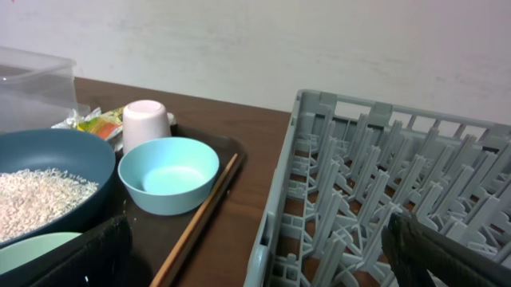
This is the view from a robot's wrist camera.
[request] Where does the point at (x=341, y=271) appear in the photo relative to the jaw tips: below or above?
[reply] In the photo, the point at (x=341, y=271) is below the jaw tips.
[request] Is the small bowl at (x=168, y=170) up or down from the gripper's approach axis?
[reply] It's down.
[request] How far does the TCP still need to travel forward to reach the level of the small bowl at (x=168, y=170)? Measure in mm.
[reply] Something like 248 mm.
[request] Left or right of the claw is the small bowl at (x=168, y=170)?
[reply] For the small bowl at (x=168, y=170), it's left.
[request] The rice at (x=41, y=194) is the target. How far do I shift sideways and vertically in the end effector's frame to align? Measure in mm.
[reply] Aligning the claw with the rice at (x=41, y=194) in the gripper's own frame takes 249 mm to the left and 109 mm down.
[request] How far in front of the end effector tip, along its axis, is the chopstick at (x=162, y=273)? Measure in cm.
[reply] 9.3 cm in the pointing direction.
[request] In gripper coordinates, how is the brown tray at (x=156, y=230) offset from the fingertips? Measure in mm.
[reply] It's 106 mm to the left, 134 mm down and 144 mm forward.
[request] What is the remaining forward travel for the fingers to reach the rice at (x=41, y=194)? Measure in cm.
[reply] Close to 17.5 cm.
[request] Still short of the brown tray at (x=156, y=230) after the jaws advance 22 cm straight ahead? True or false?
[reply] false
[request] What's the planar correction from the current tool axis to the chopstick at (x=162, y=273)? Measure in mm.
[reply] The sideways and vertical offset from the gripper's axis to the chopstick at (x=162, y=273) is 84 mm to the left and 138 mm down.
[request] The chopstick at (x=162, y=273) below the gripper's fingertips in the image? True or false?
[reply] True.
